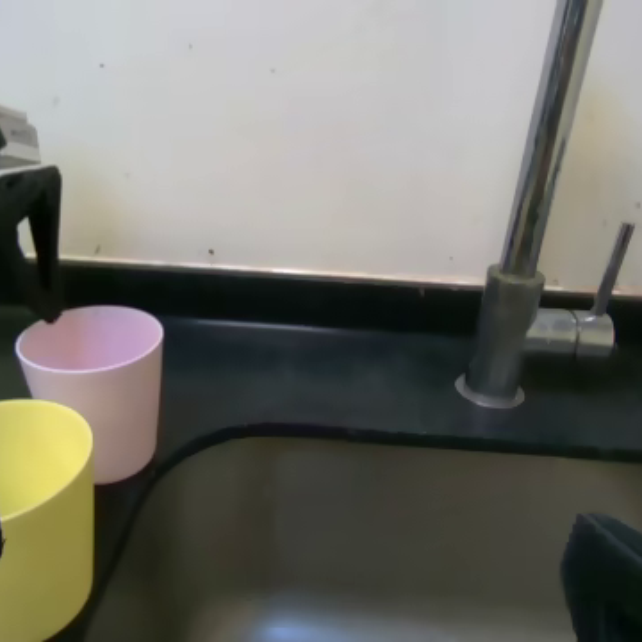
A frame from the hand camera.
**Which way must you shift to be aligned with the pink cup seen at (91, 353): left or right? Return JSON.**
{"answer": "left"}

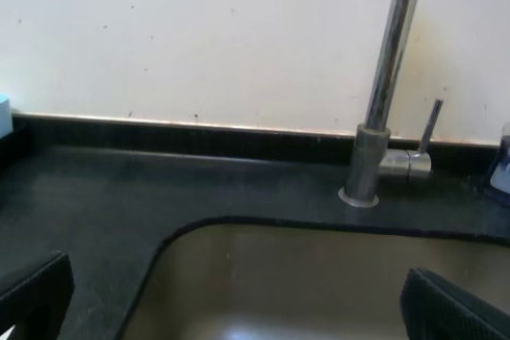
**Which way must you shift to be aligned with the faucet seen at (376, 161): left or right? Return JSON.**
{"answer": "right"}

